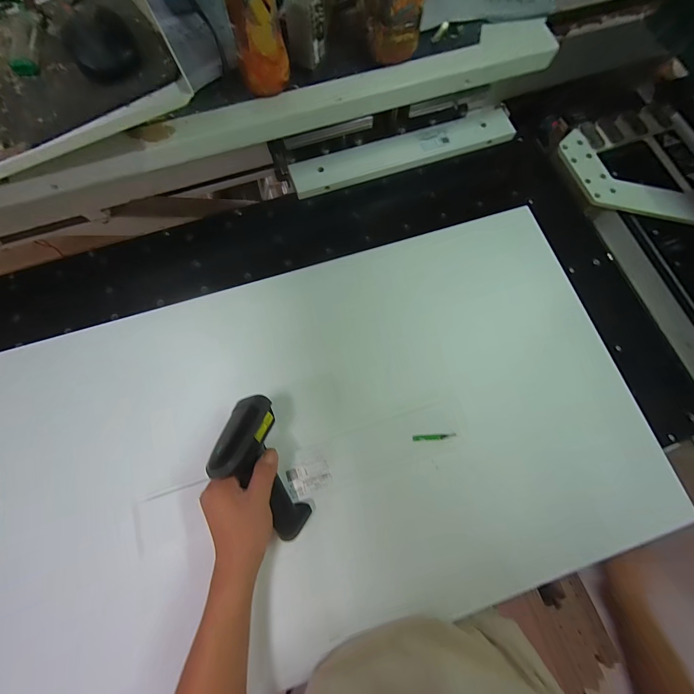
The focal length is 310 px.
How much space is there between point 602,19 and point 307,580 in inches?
52.12

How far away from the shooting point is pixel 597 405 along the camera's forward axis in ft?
1.55

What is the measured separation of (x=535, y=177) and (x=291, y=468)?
0.65 metres

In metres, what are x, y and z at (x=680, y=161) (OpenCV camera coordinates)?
(0.626, -0.348, 0.578)

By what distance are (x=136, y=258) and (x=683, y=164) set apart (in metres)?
1.01

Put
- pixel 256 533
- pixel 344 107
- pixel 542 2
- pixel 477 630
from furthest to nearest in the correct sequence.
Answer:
1. pixel 542 2
2. pixel 344 107
3. pixel 477 630
4. pixel 256 533

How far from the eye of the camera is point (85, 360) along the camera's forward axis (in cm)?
48.6

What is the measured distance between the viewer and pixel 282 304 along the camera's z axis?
522mm

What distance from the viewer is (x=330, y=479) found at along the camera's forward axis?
1.300 feet

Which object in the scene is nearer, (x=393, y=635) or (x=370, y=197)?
(x=393, y=635)

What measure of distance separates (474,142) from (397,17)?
25.8cm

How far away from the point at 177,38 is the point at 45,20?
156 millimetres

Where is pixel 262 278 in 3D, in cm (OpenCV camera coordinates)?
(-13.8, -11.1, 50.3)

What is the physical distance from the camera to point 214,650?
0.971 feet

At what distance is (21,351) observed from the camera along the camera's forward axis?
0.44 metres

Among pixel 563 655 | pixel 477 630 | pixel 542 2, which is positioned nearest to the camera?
pixel 477 630

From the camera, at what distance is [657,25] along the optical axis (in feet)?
1.70

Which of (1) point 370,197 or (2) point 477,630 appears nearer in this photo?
(2) point 477,630

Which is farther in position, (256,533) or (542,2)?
(542,2)

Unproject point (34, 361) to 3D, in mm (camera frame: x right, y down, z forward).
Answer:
(-453, 21, 447)

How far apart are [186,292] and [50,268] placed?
22.2 centimetres

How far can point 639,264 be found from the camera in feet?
1.86

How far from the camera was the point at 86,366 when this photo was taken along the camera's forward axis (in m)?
0.49
